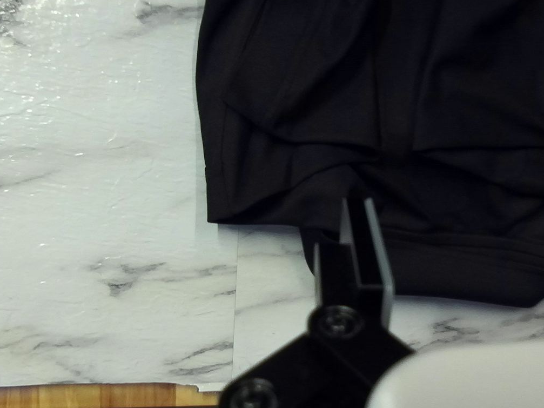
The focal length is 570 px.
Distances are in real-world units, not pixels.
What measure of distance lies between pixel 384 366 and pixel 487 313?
0.351 metres

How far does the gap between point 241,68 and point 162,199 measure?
98mm

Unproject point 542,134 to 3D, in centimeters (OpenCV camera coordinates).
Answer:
(18.0, -4.6, 37.4)

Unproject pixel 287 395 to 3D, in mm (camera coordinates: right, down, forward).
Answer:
(3, 33, 97)

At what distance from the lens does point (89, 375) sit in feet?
1.263

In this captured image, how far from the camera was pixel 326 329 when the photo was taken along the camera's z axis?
0.338 feet

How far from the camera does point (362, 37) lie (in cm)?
35.8

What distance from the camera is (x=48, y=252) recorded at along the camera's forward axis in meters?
0.371

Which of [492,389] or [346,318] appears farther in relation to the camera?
[346,318]

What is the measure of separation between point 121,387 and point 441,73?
0.983 feet

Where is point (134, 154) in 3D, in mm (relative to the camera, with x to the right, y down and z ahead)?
(-88, -32, 370)

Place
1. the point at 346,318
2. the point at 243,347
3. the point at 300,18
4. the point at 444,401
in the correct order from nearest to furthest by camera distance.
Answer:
the point at 444,401 → the point at 346,318 → the point at 300,18 → the point at 243,347

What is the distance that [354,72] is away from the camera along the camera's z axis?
370 mm

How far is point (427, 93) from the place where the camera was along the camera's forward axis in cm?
36.6

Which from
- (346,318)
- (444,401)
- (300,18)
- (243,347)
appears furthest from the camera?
(243,347)

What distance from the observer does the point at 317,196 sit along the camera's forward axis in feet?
1.149

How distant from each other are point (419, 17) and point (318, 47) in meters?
0.072

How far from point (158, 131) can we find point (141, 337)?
13.8 cm

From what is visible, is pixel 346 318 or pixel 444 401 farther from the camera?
pixel 346 318

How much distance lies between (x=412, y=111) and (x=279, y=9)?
107mm

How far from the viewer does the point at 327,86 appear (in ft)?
1.201

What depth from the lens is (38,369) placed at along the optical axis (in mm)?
380

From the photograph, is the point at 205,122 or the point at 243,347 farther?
the point at 243,347
